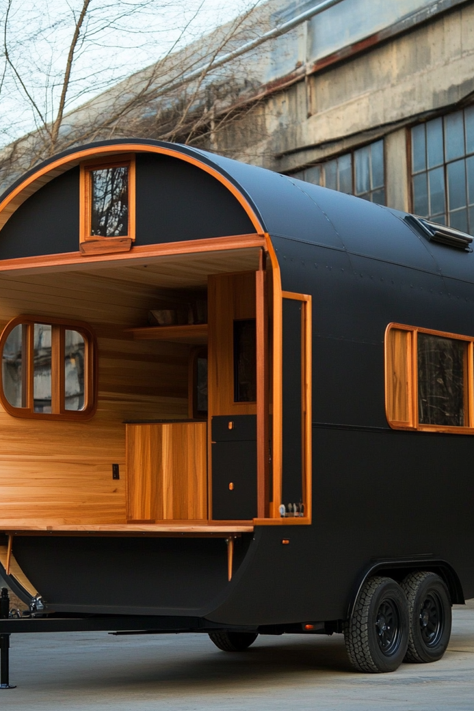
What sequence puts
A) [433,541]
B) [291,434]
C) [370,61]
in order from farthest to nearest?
1. [370,61]
2. [433,541]
3. [291,434]

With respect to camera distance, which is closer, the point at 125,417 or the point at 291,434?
the point at 291,434

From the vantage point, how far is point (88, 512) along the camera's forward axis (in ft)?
36.8

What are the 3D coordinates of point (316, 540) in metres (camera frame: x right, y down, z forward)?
(0.58, 1.35, 9.38)

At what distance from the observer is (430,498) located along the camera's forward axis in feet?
35.8

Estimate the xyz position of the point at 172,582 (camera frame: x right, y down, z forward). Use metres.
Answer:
(-0.48, 1.69, 9.56)

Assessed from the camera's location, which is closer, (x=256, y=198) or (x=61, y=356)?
(x=256, y=198)

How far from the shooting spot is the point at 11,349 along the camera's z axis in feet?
85.6

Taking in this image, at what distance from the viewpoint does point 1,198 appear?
10341 millimetres

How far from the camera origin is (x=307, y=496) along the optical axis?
924 cm

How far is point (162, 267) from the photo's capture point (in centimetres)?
1091

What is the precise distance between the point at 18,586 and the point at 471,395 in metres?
4.41

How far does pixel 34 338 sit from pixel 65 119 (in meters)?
7.09

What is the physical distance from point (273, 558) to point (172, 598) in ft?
3.31

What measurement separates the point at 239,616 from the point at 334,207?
3.52 m

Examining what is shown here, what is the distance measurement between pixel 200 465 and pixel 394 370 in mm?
1912

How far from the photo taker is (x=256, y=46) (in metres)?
17.9

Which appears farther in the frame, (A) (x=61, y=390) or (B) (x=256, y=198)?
(A) (x=61, y=390)

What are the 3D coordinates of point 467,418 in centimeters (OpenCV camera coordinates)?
(208, 57, 1160)

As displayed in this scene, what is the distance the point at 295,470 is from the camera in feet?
30.1

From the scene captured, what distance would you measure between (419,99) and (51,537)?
11811 millimetres

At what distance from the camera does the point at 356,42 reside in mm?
21003

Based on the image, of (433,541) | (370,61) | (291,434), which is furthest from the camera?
(370,61)
